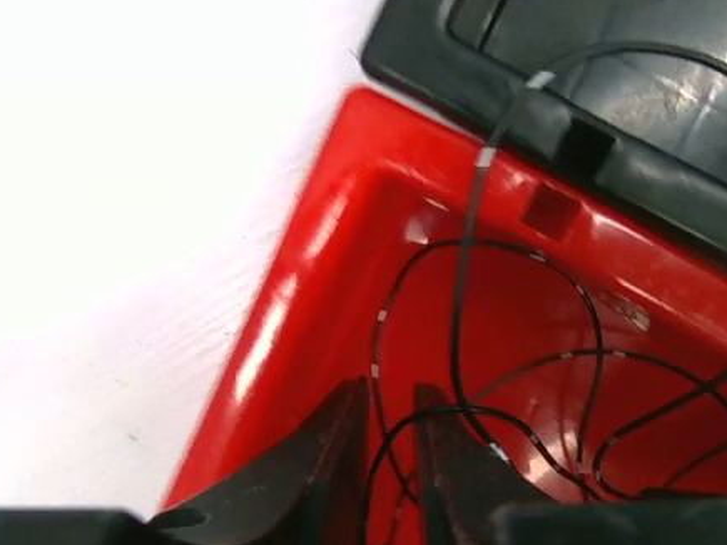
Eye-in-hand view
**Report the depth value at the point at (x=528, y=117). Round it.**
Around 9 cm.

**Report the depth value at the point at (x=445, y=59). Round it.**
Around 10 cm.

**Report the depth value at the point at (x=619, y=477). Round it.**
Around 17 cm.

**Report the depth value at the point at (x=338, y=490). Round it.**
Around 10 cm.

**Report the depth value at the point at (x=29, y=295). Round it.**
Around 19 cm.

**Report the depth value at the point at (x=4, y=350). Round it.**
Around 19 cm.

